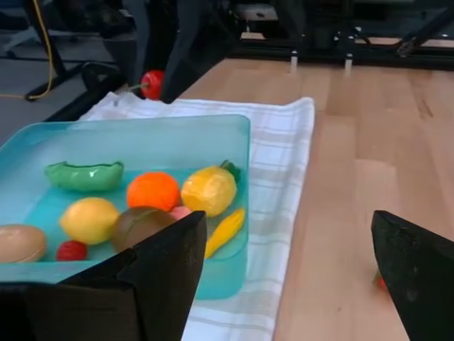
### If you were moving the lemon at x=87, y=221 instead, would you move it right or left, as the camera sees it, to put it dead centre?
Right.

### Scanning the gripper right-to-left across the camera view, does it line up with the lemon before or after crossing where it is now?
After.

